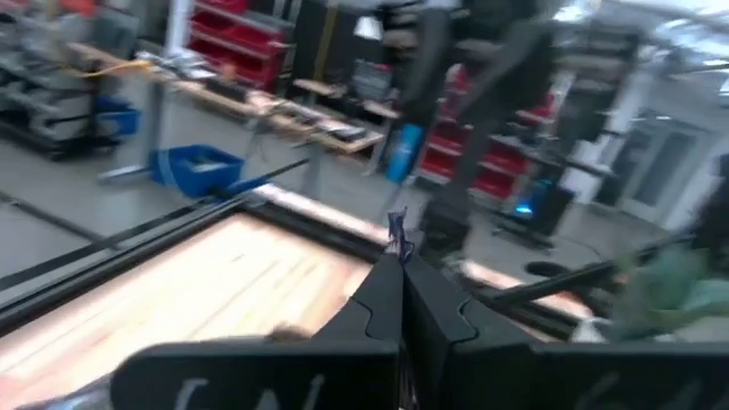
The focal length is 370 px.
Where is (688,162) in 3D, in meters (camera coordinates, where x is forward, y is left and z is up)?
(4.118, -3.627, 0.521)

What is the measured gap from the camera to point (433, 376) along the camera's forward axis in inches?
2.79

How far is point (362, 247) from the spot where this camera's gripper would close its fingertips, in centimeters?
58.0

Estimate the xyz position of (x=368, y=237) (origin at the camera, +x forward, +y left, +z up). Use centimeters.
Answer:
(73.3, -0.2, -5.8)

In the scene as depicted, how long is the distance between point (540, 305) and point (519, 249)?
10.391 feet

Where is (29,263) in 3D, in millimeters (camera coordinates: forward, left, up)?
(1540, 1429, -233)

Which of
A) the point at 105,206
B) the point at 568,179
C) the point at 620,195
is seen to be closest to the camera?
the point at 105,206

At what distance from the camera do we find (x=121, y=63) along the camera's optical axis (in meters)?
2.082

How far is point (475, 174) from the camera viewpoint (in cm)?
59.8

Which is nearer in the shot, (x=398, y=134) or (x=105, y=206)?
(x=105, y=206)

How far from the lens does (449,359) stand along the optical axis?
0.200 feet

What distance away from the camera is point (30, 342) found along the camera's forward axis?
330mm

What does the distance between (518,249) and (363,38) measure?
3076 millimetres

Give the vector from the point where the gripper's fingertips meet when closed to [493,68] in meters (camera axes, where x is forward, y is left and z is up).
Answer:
(0.116, -0.067, 0.105)

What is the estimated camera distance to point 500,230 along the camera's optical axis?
153.88 inches

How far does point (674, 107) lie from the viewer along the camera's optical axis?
4006mm

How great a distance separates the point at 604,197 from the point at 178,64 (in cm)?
456.3

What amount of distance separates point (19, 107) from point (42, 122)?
312 millimetres

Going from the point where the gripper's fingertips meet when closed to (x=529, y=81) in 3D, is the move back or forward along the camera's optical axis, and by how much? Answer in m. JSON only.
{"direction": "forward", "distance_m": 0.129}

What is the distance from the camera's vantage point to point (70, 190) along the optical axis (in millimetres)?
2153

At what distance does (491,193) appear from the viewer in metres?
4.311

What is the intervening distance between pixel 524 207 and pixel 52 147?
4027 mm

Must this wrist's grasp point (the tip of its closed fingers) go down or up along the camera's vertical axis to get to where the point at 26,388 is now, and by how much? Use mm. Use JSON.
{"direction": "down", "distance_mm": 126}

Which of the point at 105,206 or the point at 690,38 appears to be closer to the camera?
the point at 105,206

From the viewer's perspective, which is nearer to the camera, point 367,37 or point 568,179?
point 568,179

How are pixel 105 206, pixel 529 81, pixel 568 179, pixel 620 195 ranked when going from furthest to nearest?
pixel 620 195, pixel 568 179, pixel 105 206, pixel 529 81

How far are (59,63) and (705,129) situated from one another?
19.291 feet
